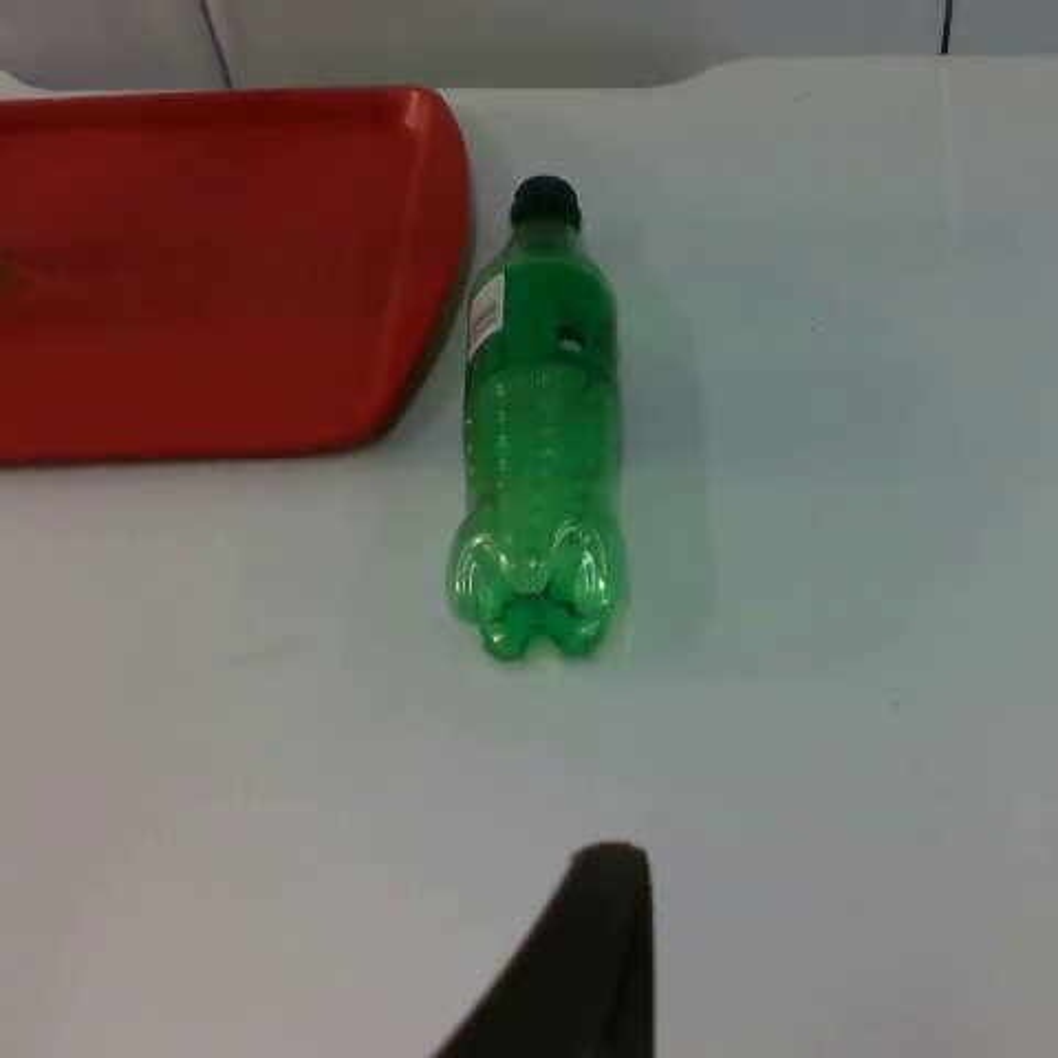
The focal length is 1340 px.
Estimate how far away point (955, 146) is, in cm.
67.2
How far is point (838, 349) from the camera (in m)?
0.58
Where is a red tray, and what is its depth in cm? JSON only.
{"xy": [232, 263], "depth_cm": 62.5}
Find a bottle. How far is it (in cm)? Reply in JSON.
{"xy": [536, 571], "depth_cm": 44.8}
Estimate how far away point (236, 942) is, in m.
0.42
